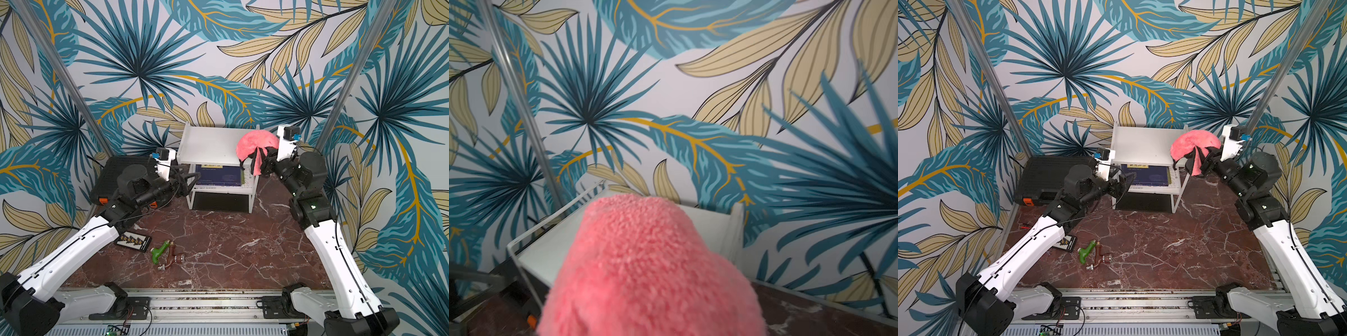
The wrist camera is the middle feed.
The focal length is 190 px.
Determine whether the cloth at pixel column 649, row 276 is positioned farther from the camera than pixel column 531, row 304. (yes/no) no
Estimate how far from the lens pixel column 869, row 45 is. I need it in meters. 0.351 meters
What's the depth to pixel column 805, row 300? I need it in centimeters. 53.8 centimeters
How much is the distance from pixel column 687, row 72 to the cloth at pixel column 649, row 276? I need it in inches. 18.9 inches
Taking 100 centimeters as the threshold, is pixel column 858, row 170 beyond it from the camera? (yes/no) no
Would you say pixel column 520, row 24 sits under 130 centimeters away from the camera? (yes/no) yes
